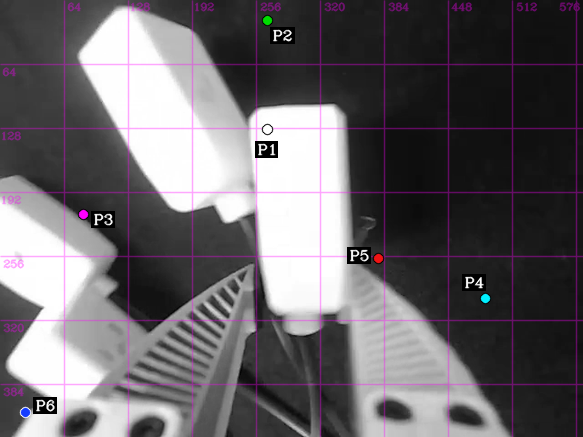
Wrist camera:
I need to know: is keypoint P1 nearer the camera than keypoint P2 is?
yep
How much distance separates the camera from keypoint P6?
19.2 centimetres
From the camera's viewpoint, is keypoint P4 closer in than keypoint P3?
yep
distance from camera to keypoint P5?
13.9 centimetres
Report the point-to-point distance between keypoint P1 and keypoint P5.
6.6 centimetres
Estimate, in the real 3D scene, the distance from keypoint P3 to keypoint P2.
9.7 centimetres
